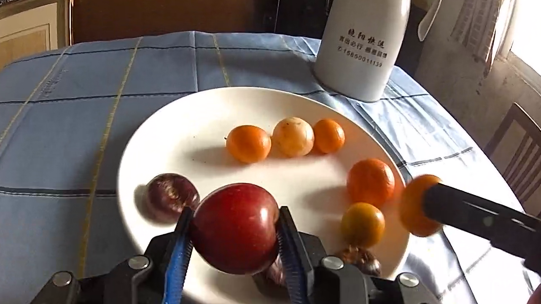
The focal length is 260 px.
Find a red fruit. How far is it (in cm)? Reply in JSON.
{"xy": [232, 231], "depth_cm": 9.8}
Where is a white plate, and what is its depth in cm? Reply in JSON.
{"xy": [183, 136], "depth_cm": 25.6}
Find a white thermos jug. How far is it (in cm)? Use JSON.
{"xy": [365, 27], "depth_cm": 32.6}
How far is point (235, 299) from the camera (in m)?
0.139
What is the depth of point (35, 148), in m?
0.232
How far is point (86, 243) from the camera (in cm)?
17.2
